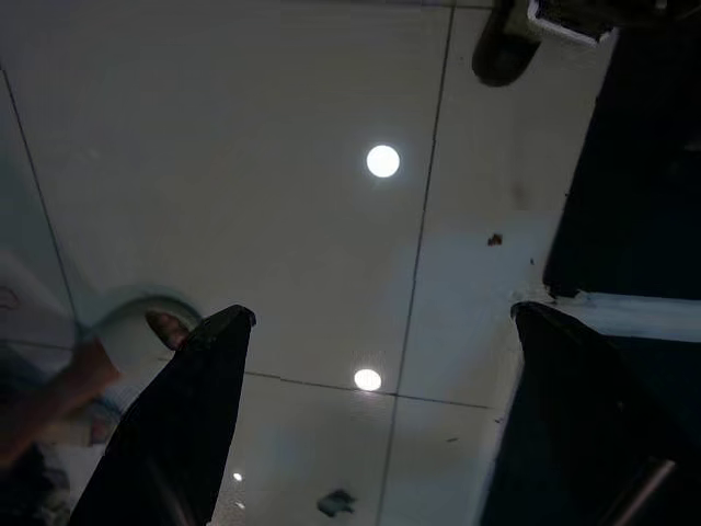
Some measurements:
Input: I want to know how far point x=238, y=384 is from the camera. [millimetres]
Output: Somewhere near 102 millimetres.
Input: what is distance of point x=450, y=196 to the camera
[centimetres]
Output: It's 63.3 centimetres away.
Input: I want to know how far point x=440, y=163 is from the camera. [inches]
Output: I'd say 24.2 inches.
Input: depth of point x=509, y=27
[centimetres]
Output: Roughly 52.6 centimetres from the viewpoint.
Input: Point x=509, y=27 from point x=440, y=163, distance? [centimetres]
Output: It comes to 18.0 centimetres.
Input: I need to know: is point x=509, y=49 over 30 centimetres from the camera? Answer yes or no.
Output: Yes
